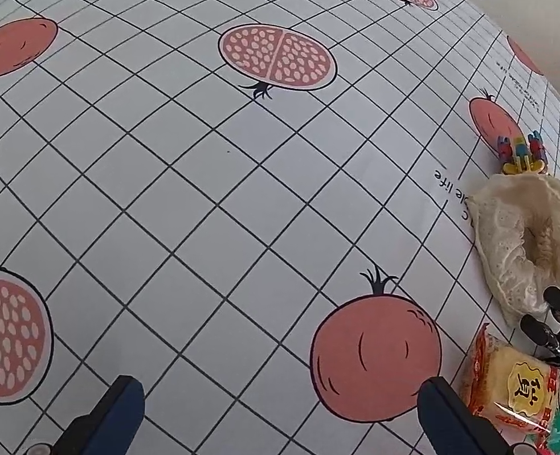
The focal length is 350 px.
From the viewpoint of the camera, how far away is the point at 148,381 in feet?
0.400

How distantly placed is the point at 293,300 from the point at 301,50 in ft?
0.537

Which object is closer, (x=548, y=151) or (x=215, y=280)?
(x=215, y=280)

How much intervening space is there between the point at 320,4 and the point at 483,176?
7.38 inches

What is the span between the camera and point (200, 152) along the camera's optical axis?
0.161 metres

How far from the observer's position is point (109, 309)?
12.6 centimetres

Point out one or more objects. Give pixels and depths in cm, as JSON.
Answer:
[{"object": "pomegranate-print tablecloth", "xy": [166, 188], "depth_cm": 15.0}]

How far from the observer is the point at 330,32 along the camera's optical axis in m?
0.232

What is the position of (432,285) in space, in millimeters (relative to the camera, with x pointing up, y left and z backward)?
(-31, -87, -184)

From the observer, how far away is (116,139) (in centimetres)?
15.0

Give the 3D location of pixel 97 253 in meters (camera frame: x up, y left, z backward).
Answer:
(-0.009, 0.076, -0.131)

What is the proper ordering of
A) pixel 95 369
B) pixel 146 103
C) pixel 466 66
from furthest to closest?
1. pixel 466 66
2. pixel 146 103
3. pixel 95 369

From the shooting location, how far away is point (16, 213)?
124 mm

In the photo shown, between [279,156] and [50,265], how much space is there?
12.0 centimetres

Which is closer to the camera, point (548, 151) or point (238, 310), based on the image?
point (238, 310)

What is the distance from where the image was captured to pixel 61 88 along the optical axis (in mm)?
150

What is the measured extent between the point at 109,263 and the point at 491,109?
0.338m

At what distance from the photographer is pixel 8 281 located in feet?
0.378
